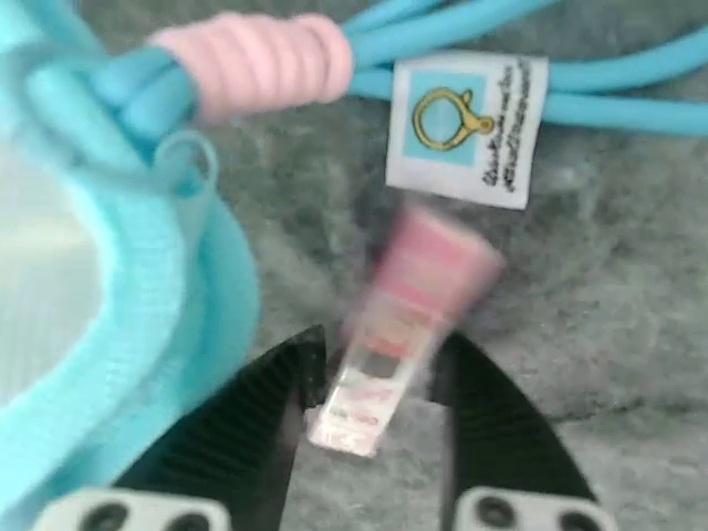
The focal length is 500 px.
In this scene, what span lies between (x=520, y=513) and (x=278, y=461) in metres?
0.04

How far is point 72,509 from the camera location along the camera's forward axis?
0.230ft

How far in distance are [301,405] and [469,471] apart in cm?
4.7

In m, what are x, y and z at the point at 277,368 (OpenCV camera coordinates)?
(-0.016, 0.025, 0.114)

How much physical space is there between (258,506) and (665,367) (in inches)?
4.47

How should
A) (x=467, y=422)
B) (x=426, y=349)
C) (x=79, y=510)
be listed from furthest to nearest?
(x=426, y=349), (x=467, y=422), (x=79, y=510)

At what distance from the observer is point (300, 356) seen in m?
0.12

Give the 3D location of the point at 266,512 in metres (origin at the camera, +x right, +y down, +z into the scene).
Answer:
(-0.014, 0.043, 0.086)

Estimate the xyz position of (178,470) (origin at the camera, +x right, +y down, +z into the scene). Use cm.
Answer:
(-2.8, 3.4, 8.2)

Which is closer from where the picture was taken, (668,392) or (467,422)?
(467,422)

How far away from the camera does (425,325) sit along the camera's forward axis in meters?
0.13

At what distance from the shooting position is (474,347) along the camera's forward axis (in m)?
0.13

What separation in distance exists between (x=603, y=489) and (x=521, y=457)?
0.286 ft

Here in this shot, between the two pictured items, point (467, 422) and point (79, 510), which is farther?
point (467, 422)

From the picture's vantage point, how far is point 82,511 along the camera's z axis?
70 millimetres

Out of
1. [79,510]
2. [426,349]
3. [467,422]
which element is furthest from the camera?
[426,349]

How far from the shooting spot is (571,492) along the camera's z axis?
0.08 meters

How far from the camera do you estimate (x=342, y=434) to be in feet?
0.49

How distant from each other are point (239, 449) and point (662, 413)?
0.387 feet

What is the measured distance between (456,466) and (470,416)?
1.6 centimetres

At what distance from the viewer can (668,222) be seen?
12.2cm

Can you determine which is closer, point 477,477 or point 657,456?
point 477,477

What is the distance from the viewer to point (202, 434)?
90 millimetres
